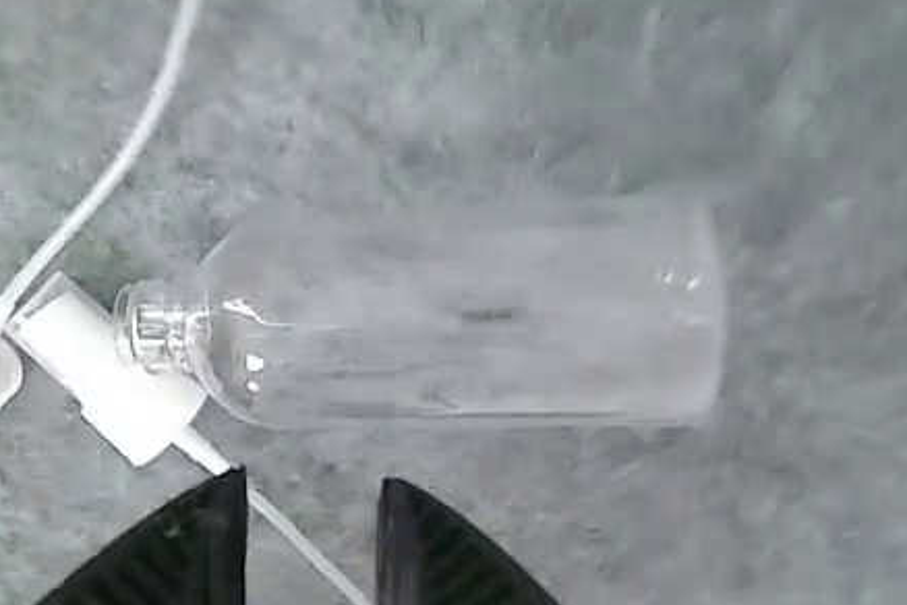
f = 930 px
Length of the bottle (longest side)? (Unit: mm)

130 mm

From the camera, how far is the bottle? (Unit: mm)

201 mm

